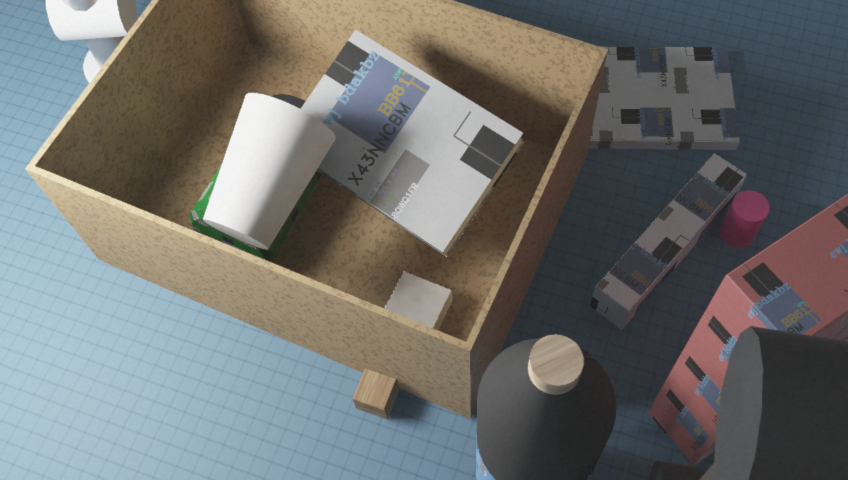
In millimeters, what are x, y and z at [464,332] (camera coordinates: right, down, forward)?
(38, 86, 854)

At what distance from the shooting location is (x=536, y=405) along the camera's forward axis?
0.536m

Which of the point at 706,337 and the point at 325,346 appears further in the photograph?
the point at 325,346

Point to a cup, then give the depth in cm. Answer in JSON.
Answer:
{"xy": [266, 169], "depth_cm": 74.0}

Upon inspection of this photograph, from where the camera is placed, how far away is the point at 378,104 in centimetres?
81.8

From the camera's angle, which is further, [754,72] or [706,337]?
[754,72]

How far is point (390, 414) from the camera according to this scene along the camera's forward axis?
32.46 inches

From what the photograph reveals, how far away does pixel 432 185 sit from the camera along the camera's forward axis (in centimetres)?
79.9

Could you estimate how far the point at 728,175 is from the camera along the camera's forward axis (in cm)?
87.0

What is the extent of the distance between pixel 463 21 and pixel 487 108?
123 mm

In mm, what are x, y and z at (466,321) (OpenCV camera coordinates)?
(40, 76, 859)

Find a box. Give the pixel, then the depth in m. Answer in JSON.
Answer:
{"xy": [667, 241], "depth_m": 0.841}

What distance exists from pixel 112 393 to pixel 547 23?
0.598 metres

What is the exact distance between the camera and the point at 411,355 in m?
0.737

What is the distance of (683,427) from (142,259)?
49.7cm

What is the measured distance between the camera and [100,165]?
33.37 inches

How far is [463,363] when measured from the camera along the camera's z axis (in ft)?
2.290

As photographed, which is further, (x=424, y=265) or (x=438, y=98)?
(x=424, y=265)

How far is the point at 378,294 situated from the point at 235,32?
33.7 cm
